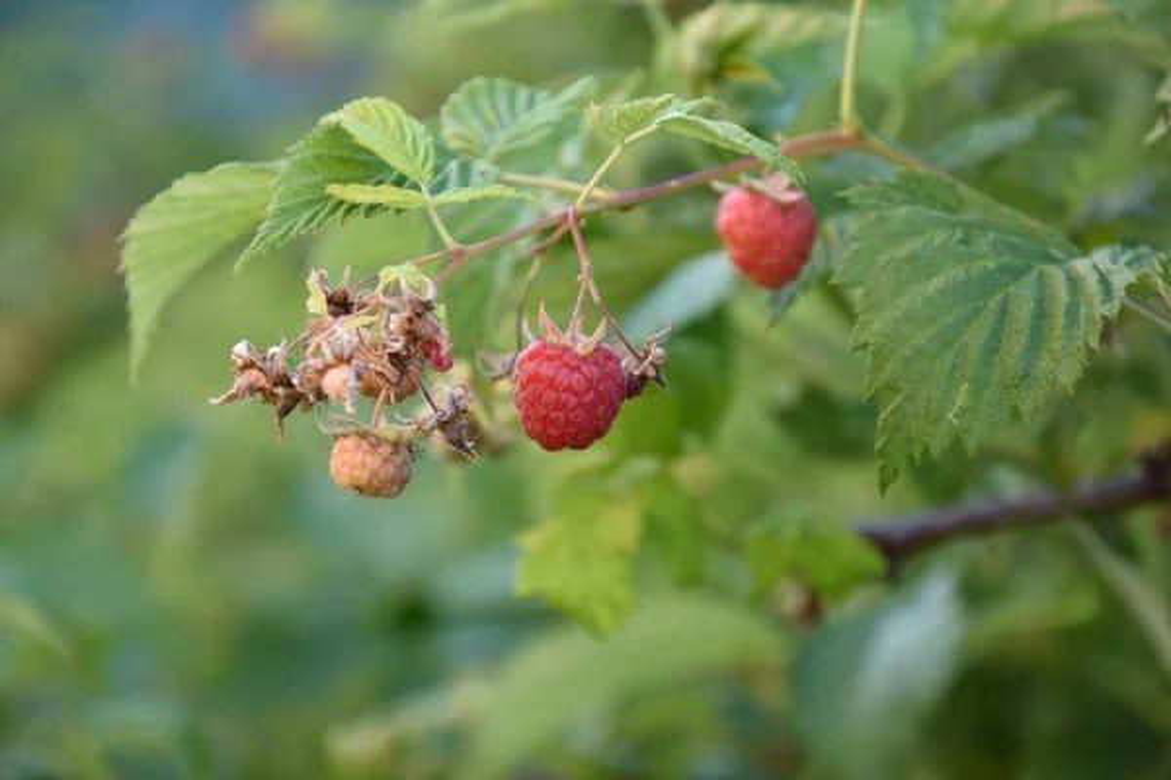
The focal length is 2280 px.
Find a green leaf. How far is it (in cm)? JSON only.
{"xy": [970, 312], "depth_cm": 35.5}
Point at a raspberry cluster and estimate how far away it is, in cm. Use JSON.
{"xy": [367, 367], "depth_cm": 33.4}
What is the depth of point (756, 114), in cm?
45.6
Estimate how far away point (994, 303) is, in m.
0.356
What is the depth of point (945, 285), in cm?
35.5
